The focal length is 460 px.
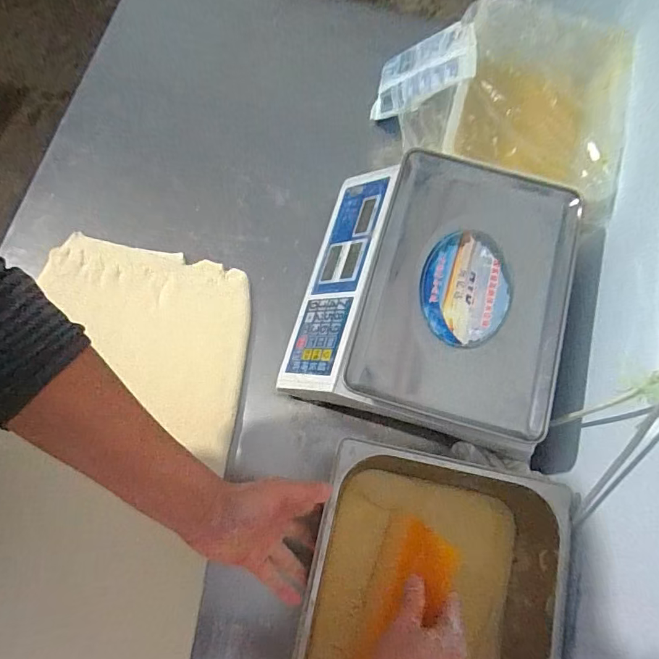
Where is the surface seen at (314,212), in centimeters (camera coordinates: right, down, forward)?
(-2.4, -17.1, 71.2)

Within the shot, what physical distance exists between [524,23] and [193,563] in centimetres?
96.8

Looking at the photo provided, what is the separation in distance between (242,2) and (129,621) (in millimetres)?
1042

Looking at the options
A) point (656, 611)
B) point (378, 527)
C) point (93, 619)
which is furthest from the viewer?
point (93, 619)

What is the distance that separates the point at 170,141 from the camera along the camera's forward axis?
793 mm

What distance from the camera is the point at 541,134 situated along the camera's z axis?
2.193 feet

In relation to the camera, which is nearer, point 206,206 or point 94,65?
point 206,206

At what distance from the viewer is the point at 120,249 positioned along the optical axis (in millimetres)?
675

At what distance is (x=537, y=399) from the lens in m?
0.515

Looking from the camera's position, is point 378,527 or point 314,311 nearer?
point 378,527

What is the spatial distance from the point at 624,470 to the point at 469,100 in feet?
1.738

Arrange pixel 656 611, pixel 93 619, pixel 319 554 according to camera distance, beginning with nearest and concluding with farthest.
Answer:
1. pixel 656 611
2. pixel 319 554
3. pixel 93 619

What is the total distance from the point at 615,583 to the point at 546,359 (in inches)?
9.51

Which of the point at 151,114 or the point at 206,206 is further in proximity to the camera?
the point at 151,114

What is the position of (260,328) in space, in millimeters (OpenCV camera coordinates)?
(-99, 3, 648)

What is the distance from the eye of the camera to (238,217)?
719mm

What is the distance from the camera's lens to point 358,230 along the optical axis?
25.58 inches

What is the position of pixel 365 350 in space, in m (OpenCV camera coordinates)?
(0.041, 0.027, 0.535)

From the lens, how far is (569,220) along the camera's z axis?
598mm

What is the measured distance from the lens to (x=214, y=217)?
2.367 ft

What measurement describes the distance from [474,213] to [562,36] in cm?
36.0

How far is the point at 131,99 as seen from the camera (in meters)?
0.825

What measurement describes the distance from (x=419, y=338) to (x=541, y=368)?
0.482 feet
